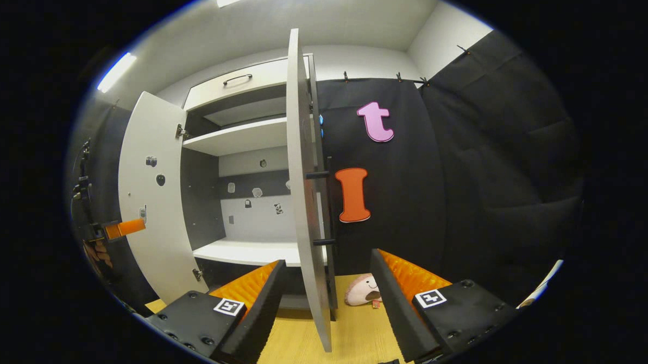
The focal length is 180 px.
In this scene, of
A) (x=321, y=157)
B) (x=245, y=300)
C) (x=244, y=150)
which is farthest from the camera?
(x=244, y=150)

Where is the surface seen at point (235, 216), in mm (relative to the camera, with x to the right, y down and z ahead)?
(-235, 104, 412)

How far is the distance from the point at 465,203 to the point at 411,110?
1.261 ft

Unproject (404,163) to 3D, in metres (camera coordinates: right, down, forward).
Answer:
(0.248, -0.068, 0.495)

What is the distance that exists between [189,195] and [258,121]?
0.272 m

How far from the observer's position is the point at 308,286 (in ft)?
0.327

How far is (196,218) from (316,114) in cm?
34.1

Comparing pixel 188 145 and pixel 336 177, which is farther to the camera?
pixel 336 177

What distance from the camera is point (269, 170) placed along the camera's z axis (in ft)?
1.362

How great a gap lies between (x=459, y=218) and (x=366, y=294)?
379 millimetres

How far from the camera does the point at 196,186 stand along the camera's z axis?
1.020ft

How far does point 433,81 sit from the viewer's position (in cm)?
43.2

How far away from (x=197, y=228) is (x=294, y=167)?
34.1 cm

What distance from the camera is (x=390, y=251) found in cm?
48.6

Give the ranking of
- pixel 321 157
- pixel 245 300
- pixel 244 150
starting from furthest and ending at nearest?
1. pixel 244 150
2. pixel 321 157
3. pixel 245 300

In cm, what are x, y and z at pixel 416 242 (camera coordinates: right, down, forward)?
(30.1, 22.1, 47.5)

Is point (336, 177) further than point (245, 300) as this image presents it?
Yes

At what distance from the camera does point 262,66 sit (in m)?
0.256

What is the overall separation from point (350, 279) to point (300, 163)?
505mm

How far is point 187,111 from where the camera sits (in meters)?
0.259

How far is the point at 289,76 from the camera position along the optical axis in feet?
0.350

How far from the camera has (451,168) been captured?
0.442 metres

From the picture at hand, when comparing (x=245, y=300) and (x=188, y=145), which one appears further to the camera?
(x=188, y=145)
